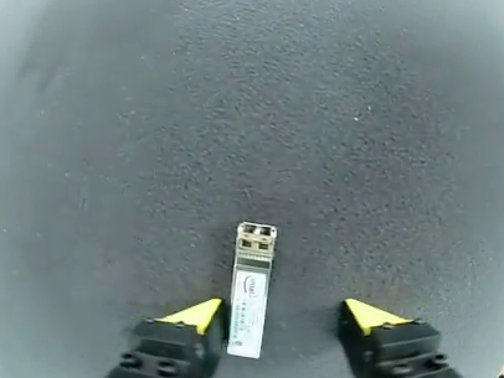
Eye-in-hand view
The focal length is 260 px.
The optical module width? Approximately 1.4 centimeters.
Tell me the distance from the viewpoint to the optical module. Approximately 9.2 centimeters.
